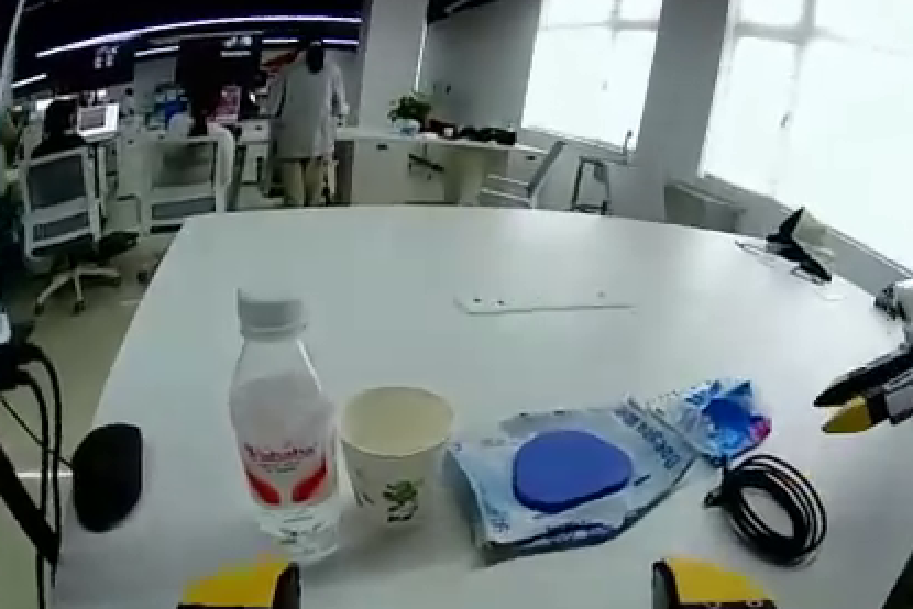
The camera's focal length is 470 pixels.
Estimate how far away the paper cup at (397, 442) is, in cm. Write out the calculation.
Physical size ≈ 9.4 cm
Edge pixels: (397, 388), (397, 528)
Size in the image = 528 - 388 = 140 px
Depth = focal length · physical size / size in the image = 470 · 9.4 / 140 = 31.6 cm
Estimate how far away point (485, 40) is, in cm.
470.0
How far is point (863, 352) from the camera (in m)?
0.77
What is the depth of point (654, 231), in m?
1.28
